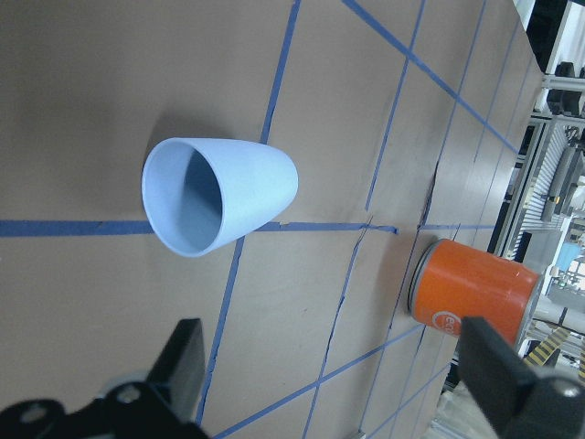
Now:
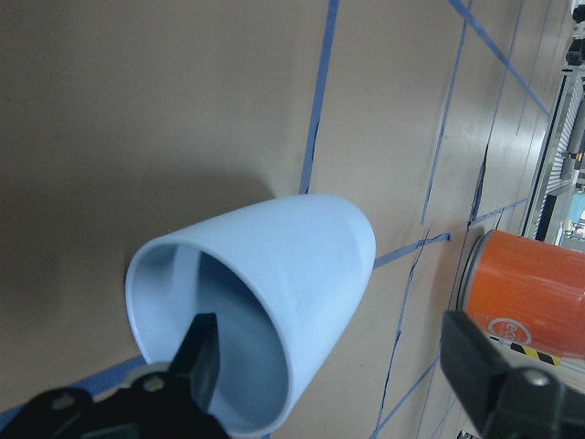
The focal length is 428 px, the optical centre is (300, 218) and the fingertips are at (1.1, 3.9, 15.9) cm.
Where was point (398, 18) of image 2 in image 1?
[341, 49]
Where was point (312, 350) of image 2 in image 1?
[237, 215]
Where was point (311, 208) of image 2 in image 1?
[257, 149]
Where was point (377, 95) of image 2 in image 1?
[323, 99]
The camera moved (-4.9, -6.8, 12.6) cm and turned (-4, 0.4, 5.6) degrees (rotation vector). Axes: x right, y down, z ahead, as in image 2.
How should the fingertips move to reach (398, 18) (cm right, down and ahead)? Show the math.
In image 1: (341, 49)
Lens distortion: small
With the camera's turn undone = (341, 49) rotated by (4, -0.4, -5.6) degrees = (321, 10)
Shift in x = 321 − 398 = -77 px
Pixels from centre = 321 − 300 = 21 px
Depth = (focal length × move right − pixels from centre × move ahead) / shift = (428 × (-4.9) − 21 × 12.6) / (-77) = (-2097.2 − 264.6) / (-77) = -2361.8 / (-77) = 30.7 cm
Right of the camera = (x − centre x) × depth / focal length = (398 − 300) × 30.7 / 428 = 7.0 cm
Down from the camera = (y − centre y) × depth / focal length = (18 − 218) × 30.7 / 428 = -14.3 cm
Offset = (right, down, depth) − fingertips = (7.0, -14.3, 30.7) − (1.1, 3.9, 15.9) = (5.9, -18.2, 14.8) cm
Between the fingers? no
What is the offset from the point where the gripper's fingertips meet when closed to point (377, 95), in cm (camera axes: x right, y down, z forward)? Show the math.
In image 1: (323, 99)
Lens distortion: small
With the camera's turn undone = (323, 99) rotated by (4, -0.4, -5.6) degrees = (307, 65)
Shift in x = 307 − 377 = -70 px
Pixels from centre = 307 − 300 = 7 px
Depth = (focal length × move right − pixels from centre × move ahead) / shift = (428 × (-4.9) − 7 × 12.6) / (-70) = (-2097.2 − 88.2) / (-70) = -2185.4 / (-70) = 31.2 cm
Right of the camera = (x − centre x) × depth / focal length = (377 − 300) × 31.2 / 428 = 5.6 cm
Down from the camera = (y − centre y) × depth / focal length = (95 − 218) × 31.2 / 428 = -9.0 cm
Offset = (right, down, depth) − fingertips = (5.6, -9.0, 31.2) − (1.1, 3.9, 15.9) = (4.5, -12.9, 15.3) cm
Between the fingers? no
